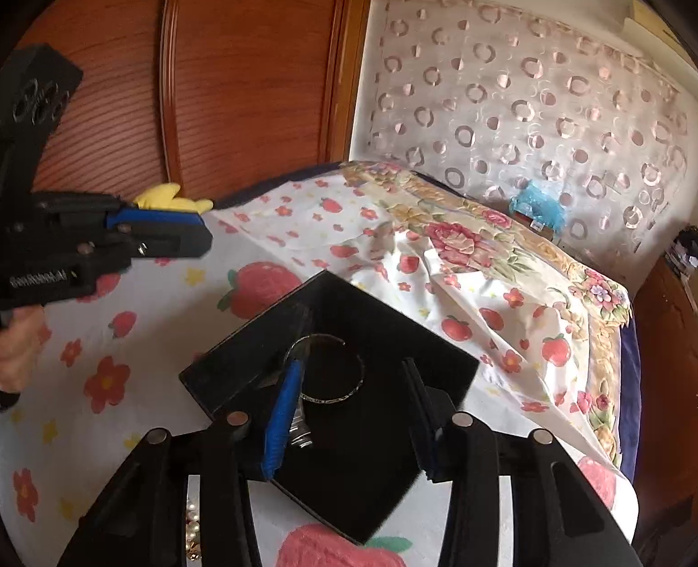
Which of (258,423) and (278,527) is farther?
(278,527)

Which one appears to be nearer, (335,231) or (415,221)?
(335,231)

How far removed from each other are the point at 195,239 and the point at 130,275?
223 millimetres

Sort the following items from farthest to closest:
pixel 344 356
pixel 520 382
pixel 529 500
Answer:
pixel 520 382, pixel 344 356, pixel 529 500

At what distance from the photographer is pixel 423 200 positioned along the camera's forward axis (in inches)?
43.64

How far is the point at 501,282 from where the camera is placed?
74.2 centimetres

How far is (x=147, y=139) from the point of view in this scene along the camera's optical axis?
1.873ft

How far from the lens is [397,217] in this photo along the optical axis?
0.962 metres

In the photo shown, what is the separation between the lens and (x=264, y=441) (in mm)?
67

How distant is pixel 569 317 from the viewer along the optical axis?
0.682m

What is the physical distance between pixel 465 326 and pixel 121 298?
25.37 inches

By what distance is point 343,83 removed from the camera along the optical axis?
64.72 inches

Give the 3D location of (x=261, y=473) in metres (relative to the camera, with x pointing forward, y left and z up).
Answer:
(0.059, 0.024, -0.050)

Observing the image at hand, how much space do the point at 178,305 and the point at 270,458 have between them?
221mm

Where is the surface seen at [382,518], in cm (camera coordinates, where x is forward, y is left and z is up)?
(8.6, -1.4, -10.0)

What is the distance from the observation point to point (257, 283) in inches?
10.41

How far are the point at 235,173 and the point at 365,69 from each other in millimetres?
1549

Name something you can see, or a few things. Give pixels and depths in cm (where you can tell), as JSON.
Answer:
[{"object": "black open jewelry box", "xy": [387, 350], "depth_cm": 18.3}, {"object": "silver bangle", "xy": [340, 399]}, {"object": "wooden wardrobe", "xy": [243, 83], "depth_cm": 69.1}]
